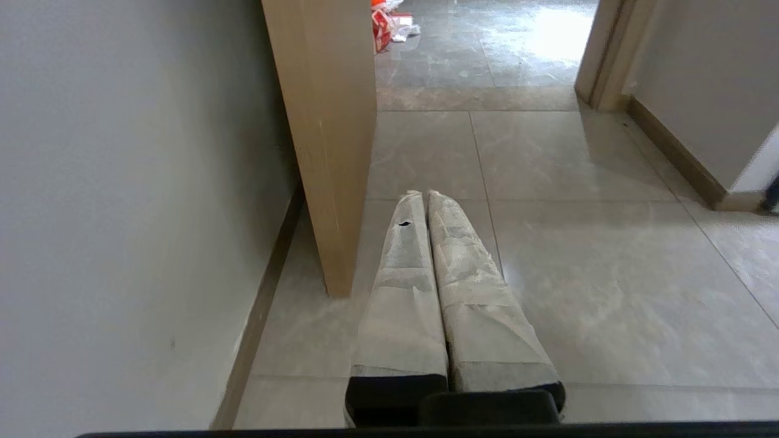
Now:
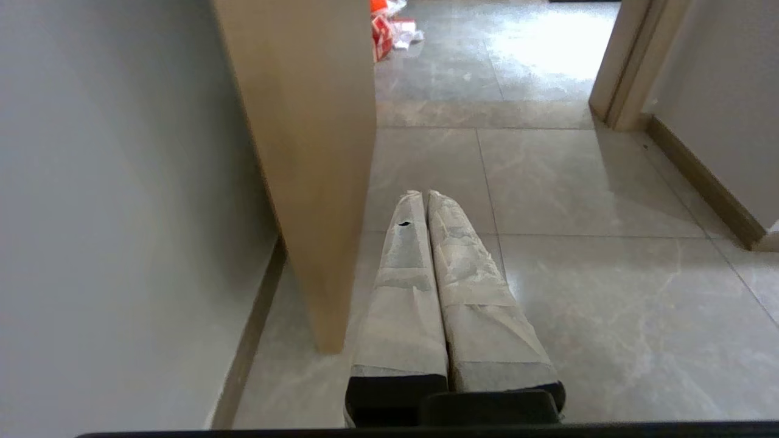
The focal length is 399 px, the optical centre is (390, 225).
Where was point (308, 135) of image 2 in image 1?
[324, 90]
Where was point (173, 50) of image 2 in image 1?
[211, 22]
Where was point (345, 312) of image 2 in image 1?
[352, 262]
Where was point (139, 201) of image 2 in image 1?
[188, 141]
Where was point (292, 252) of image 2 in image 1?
[309, 193]
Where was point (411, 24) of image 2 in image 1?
[409, 19]
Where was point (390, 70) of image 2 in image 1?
[389, 61]
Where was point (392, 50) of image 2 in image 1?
[390, 42]
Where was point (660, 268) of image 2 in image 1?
[633, 226]
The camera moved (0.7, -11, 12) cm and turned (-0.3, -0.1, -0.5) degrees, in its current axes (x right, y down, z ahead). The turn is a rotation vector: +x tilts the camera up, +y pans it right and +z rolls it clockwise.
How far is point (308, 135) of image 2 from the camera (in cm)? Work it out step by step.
Same point in image 1: (324, 90)
Lens distortion: small
Without the rotation = (324, 90) rotated by (0.3, 0.1, 0.5) degrees = (326, 87)
Parallax in y = 87 - 135 = -48 px
Pixels from centre = 87 - 225 = -138 px
Depth = (focal length * move down - pixels from centre * move ahead) / parallax = (399 * (-11) - (-138) * 12) / (-48) = (-4389 - (-1656)) / (-48) = -2733 / (-48) = 56.9 cm
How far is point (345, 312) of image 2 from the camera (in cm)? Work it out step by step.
Same point in image 1: (352, 262)
Lens distortion: small
Without the rotation = (352, 262) rotated by (0.3, 0.1, 0.5) degrees = (352, 260)
Parallax in y = 260 - 312 = -52 px
Pixels from centre = 260 - 225 = 35 px
Depth = (focal length * move down - pixels from centre * move ahead) / parallax = (399 * (-11) - 35 * 12) / (-52) = (-4389 - 420) / (-52) = -4809 / (-52) = 92.5 cm
